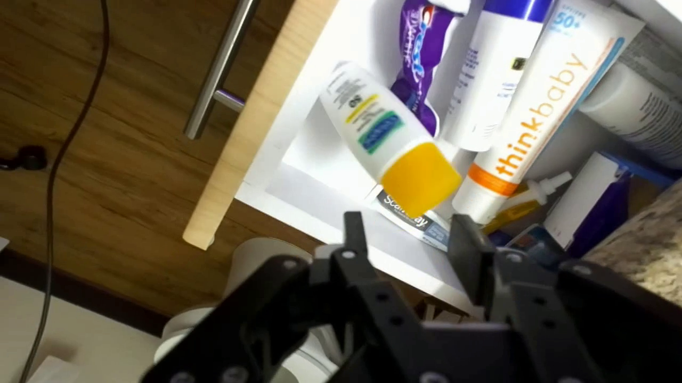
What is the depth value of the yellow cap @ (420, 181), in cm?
22.1 centimeters
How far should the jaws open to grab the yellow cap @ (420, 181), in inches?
1.5 inches
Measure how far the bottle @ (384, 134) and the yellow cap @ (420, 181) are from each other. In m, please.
0.034 meters
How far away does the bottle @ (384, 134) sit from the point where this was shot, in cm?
22.6 centimeters
